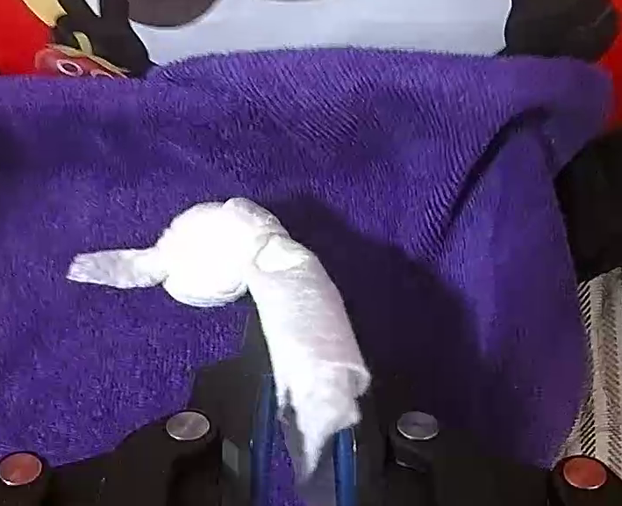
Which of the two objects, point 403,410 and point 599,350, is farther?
point 599,350

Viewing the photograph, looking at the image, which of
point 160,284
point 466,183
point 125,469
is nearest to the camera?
point 125,469

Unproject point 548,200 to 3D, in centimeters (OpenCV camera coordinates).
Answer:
(5.1, -1.0, 10.9)

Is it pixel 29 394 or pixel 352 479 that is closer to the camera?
pixel 352 479

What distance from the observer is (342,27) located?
0.362 feet

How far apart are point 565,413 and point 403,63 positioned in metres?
0.079

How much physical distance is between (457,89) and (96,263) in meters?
0.102

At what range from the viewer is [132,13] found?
0.114 m

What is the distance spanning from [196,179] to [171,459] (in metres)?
0.080

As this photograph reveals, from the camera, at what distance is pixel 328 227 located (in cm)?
13.5

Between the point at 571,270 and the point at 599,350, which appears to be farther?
the point at 599,350

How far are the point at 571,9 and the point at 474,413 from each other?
89 millimetres

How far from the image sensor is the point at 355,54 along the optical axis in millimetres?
110

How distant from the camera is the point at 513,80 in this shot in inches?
4.06

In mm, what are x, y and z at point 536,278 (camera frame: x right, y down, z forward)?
(47, 6, 106)

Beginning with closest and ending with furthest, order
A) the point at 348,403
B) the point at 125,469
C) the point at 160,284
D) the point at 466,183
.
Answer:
the point at 125,469, the point at 348,403, the point at 466,183, the point at 160,284

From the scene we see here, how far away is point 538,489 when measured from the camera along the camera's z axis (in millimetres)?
73

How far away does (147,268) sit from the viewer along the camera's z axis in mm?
136

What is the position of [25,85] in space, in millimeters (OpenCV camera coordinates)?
(-81, -45, 133)

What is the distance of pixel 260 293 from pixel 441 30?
0.228 feet

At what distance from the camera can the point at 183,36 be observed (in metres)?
0.119

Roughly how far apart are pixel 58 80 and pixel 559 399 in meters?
0.146

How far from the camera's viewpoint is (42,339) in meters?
0.139
